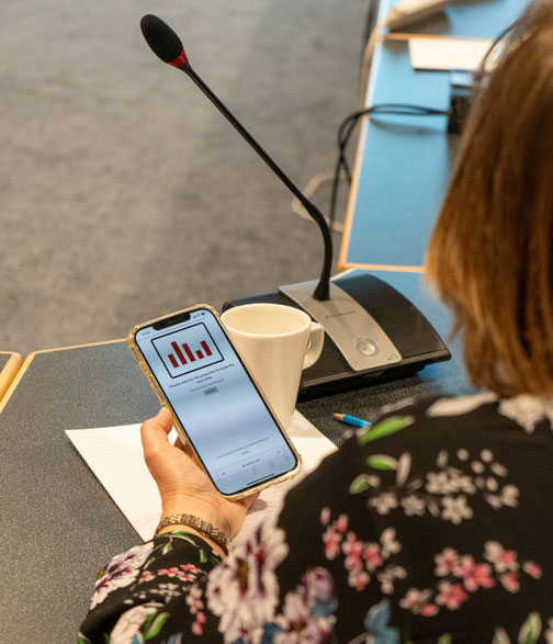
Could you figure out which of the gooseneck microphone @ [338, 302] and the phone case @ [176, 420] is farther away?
The gooseneck microphone is more distant.
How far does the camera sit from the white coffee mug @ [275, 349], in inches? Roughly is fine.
Maybe 42 in.
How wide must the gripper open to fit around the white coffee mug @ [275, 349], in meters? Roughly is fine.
Around 0.07 m across.
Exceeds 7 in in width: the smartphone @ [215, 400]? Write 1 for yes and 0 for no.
0
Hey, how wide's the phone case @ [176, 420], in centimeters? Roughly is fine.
About 8 cm, judging by the image.
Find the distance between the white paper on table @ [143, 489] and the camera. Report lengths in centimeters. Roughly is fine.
Roughly 105 cm from the viewpoint.
